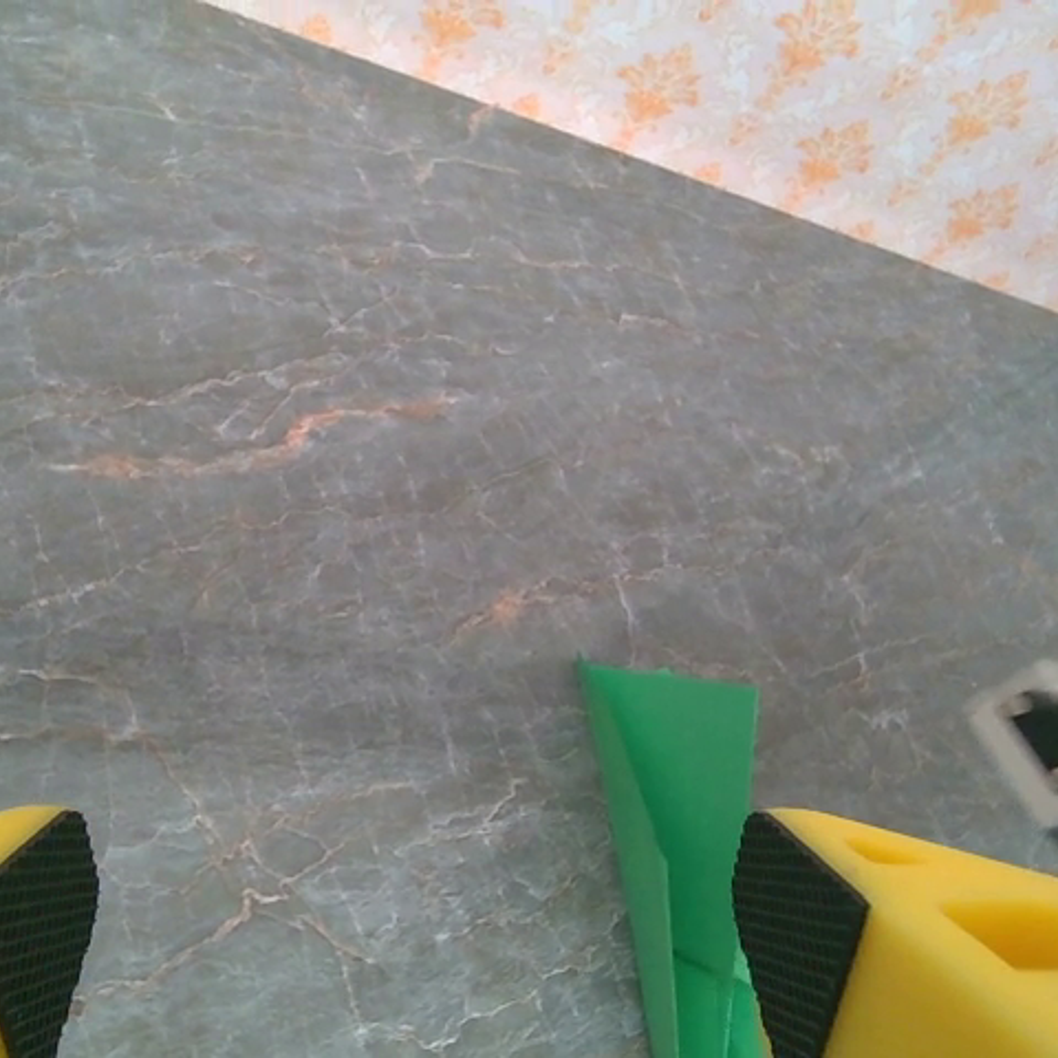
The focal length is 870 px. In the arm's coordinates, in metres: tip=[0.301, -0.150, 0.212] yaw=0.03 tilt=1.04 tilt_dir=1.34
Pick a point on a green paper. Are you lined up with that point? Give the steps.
Green paper: at (671, 732)
Going straight down, the gripper lands at: (150, 969)
Offset right in the image ≈ 0.178 m
Offset up in the image ≈ 0.083 m
Image right, in the arm's axes = (cos(yaw), sin(yaw)) = (cos(0.03), sin(0.03)) = (1.000, 0.030)
Image up, in the arm's axes = (-sin(yaw), cos(yaw)) = (-0.030, 1.000)
Move = offset right × image right + offset up × image up = 0.178 × (1.000, 0.030) + 0.083 × (-0.030, 1.000) = (0.176, 0.088) m
Goal = tip + move = (0.301, -0.150) + (0.176, 0.088) = (0.477, -0.062) m
Distance to move = √(0.176² + 0.088²) = 0.197 m
Lined up (within 0.02 m)? 0.197 ≥ 0.02, so no
